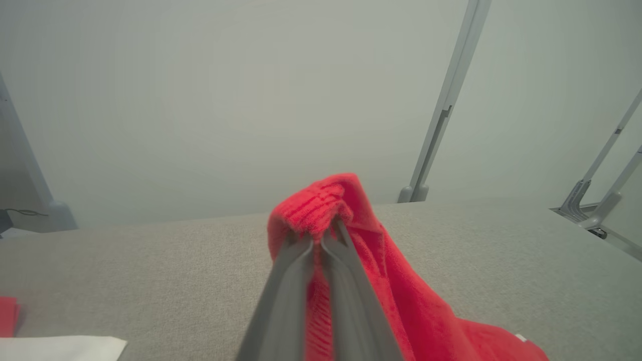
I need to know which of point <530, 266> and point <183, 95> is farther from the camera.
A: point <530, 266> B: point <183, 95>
B: point <183, 95>

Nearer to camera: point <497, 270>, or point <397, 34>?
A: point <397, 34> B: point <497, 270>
B: point <497, 270>

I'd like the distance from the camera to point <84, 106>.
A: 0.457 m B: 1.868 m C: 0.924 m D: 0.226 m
A: 0.457 m

